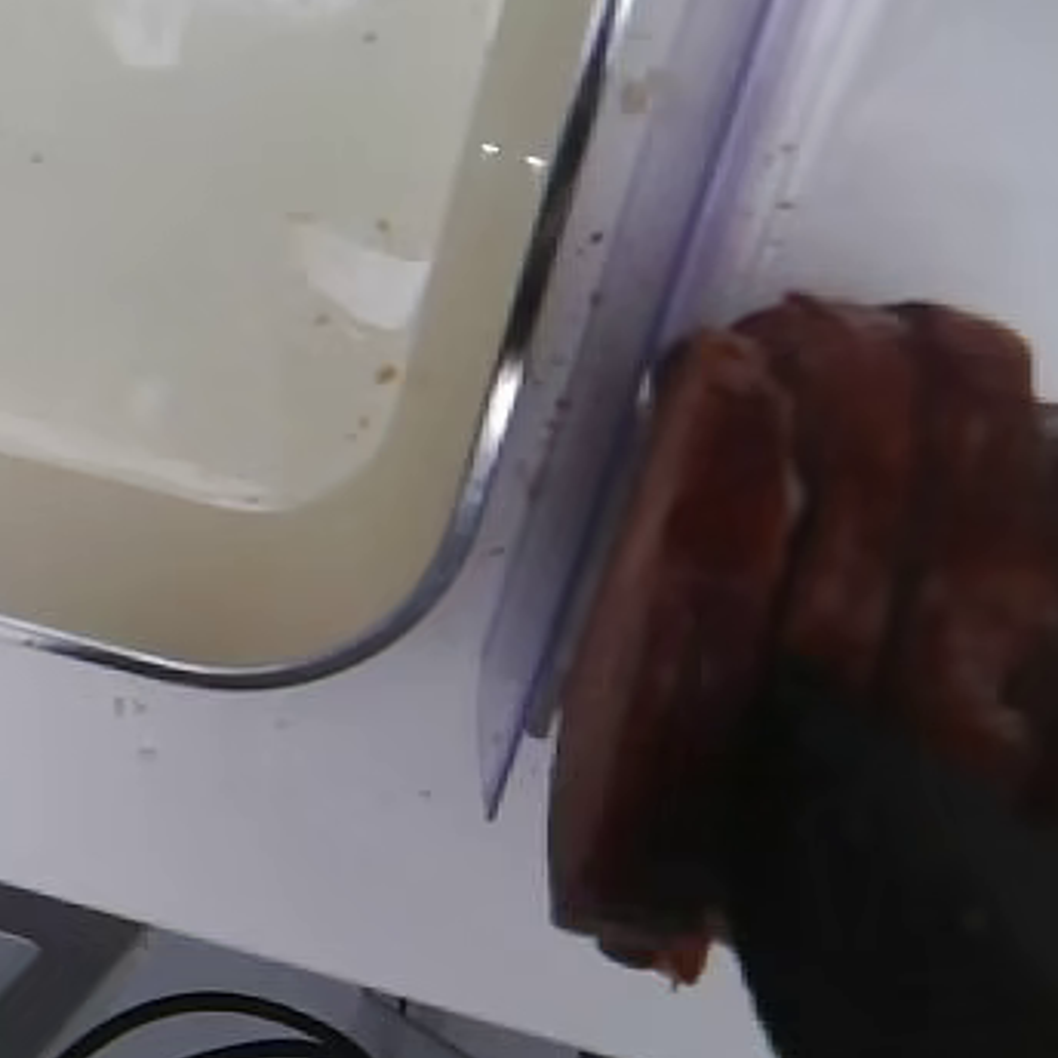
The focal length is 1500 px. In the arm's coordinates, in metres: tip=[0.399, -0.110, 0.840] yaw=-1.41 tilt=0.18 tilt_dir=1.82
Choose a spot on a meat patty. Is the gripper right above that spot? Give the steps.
Meat patty: pixel (681, 622)
Spot straight below the gripper: (410, 417)
Error right in the image: about 0.028 m
Error up in the image: about 0.013 m (as if seen from straight overhead; perspective puts the point's pixel below the landing spot)
Image right, in the arm's axes = (cos(yaw), sin(yaw)) = (cos(-1.41), sin(-1.41)) = (0.160, -0.987)
Image up, in the arm's axes = (-sin(yaw), cos(yaw)) = (0.987, 0.160)
Move = error right * image right + error up * image up = 0.028 * (0.160, -0.987) + 0.013 * (0.987, 0.160) = (0.017, -0.026) m
Goal = tip + move = (0.399, -0.110) + (0.017, -0.026) = (0.416, -0.136) m
Length of the move = sqrt(0.017^2 + (-0.026)^2) = 0.031 m
Lined up (within 0.02 m)? 0.031 >= 0.02, so no
